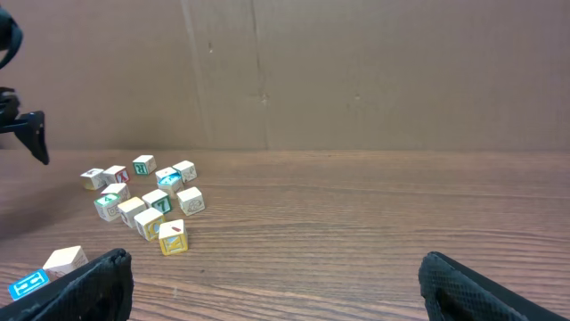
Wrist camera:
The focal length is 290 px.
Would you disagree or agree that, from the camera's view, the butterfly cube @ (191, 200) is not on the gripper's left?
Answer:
Disagree.
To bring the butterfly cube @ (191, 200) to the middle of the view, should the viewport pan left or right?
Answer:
Left.
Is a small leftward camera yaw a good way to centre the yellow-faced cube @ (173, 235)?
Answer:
Yes.
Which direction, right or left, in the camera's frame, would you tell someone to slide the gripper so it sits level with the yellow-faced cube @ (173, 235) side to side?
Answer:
Left.
